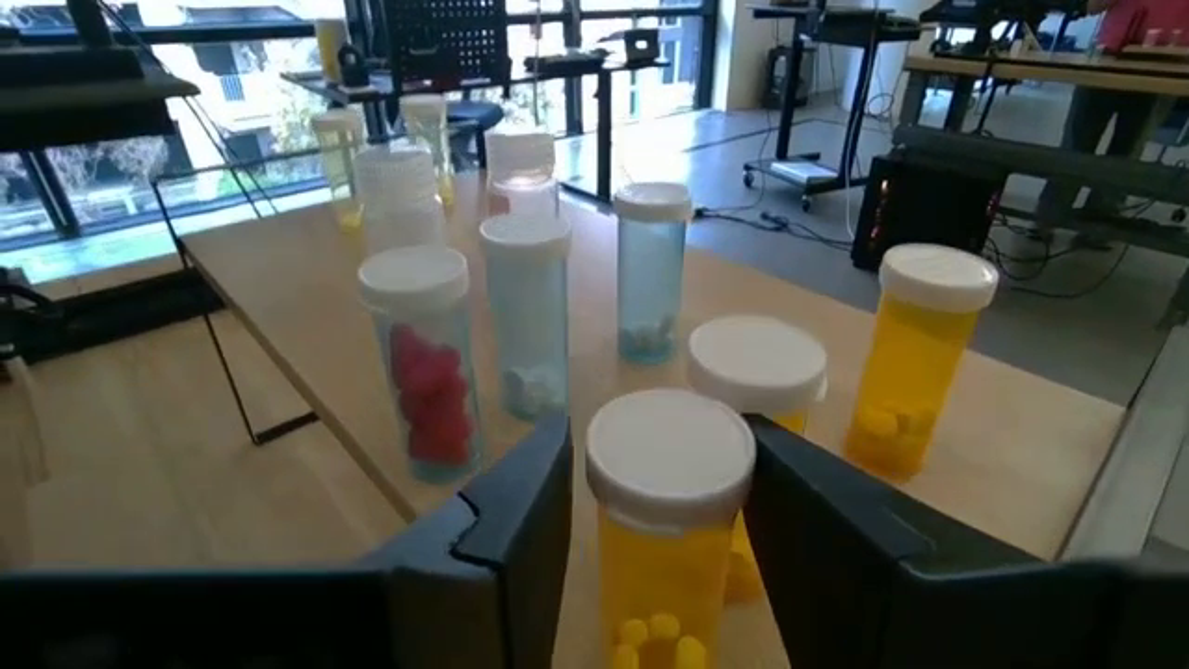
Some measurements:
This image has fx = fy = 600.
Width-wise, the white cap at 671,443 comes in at 2.5 centimeters.
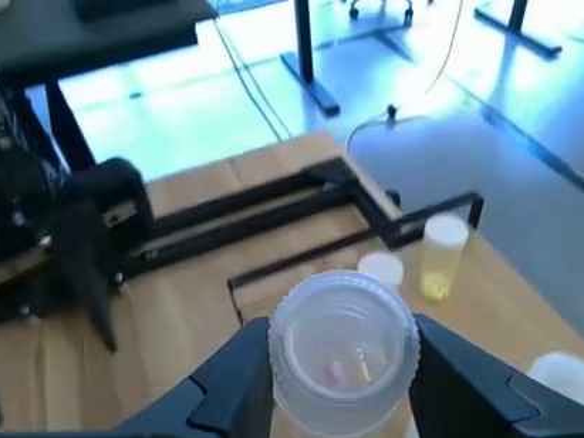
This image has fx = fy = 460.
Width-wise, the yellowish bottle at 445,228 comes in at 2.3 centimeters.
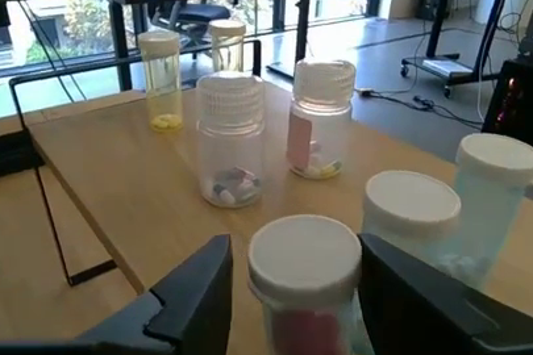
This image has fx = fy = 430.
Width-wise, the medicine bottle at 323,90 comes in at 3.2 centimeters.
